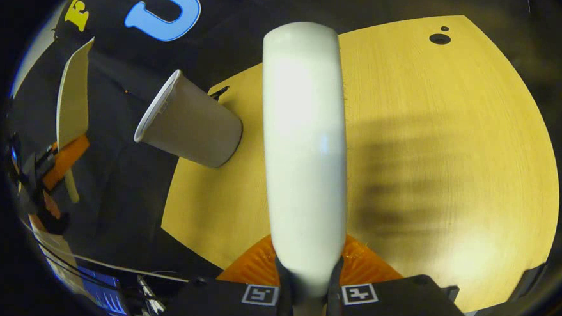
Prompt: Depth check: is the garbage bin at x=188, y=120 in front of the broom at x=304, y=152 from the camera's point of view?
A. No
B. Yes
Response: A

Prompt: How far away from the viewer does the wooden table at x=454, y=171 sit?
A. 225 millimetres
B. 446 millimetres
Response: A

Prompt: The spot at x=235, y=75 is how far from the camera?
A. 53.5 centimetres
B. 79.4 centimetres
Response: B

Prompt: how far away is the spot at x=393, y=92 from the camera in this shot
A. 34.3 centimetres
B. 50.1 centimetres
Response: A

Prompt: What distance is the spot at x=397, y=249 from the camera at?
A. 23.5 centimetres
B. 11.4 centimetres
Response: A

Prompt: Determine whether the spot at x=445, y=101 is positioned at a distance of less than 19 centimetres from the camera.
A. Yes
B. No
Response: B

